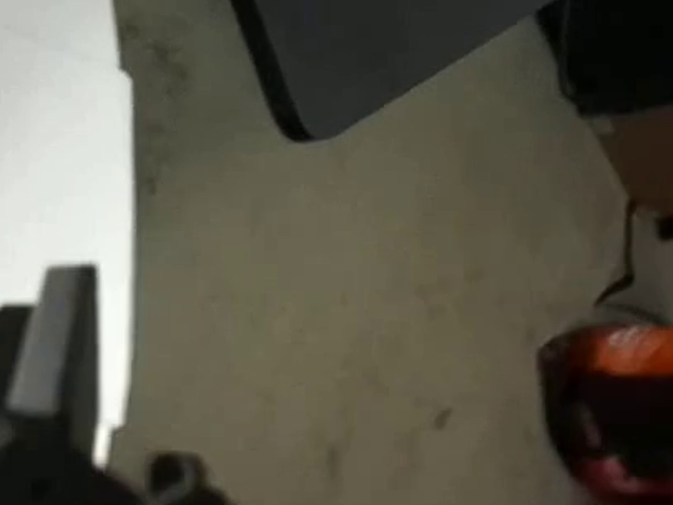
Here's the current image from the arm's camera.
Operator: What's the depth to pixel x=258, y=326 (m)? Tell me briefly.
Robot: Looks like 1.81 metres.
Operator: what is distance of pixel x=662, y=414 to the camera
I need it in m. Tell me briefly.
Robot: I'd say 2.37 metres.
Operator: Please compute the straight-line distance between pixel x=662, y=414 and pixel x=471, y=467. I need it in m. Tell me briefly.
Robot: That's roughly 0.41 metres.
